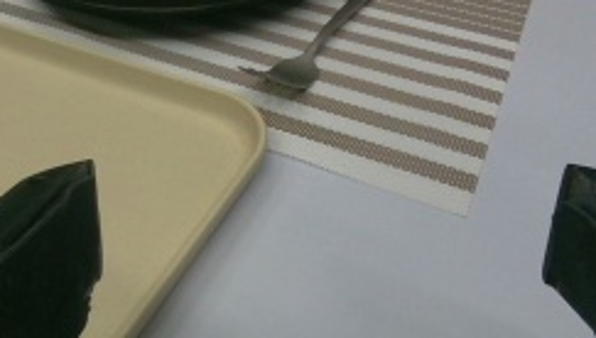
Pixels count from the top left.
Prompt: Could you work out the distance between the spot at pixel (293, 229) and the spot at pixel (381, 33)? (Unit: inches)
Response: 6.2 inches

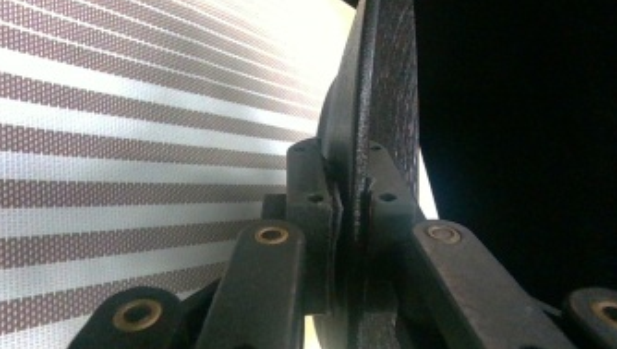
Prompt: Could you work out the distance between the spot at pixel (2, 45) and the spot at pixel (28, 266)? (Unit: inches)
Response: 3.6 inches

